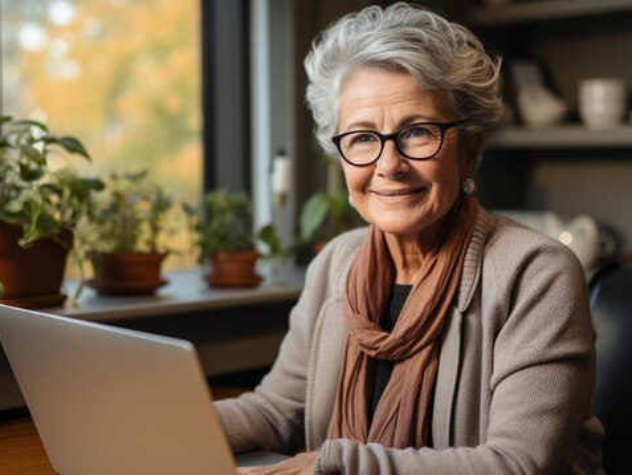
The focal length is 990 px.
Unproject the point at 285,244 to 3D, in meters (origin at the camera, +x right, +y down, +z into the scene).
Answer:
(-0.09, 0.02, 2.81)

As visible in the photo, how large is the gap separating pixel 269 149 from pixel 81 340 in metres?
1.71

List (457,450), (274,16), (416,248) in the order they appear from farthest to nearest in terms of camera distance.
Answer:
(274,16)
(416,248)
(457,450)

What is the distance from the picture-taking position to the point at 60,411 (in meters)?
1.30

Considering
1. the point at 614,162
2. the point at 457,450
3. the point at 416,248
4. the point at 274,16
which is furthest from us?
the point at 614,162

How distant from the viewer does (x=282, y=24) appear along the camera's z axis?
2.79 m

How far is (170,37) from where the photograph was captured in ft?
11.9

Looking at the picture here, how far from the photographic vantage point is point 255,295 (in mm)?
2177

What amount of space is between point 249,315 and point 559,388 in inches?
40.0

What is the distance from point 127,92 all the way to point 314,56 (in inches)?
101

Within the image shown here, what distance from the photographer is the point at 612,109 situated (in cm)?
309

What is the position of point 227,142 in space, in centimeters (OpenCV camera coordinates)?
(-25, -27, 283)

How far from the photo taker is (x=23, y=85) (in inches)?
138

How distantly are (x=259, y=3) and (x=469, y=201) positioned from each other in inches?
57.2

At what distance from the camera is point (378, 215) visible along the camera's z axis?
60.6 inches

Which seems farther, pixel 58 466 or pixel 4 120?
pixel 4 120

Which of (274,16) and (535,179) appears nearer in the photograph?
(274,16)

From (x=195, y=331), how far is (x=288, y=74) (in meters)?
0.95

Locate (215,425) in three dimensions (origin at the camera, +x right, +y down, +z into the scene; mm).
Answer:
(-105, 195, 1031)

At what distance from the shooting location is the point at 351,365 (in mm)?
1583

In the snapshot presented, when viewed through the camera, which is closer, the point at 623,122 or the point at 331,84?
the point at 331,84

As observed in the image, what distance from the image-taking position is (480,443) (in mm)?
1487

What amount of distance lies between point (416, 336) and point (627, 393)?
16.4 inches
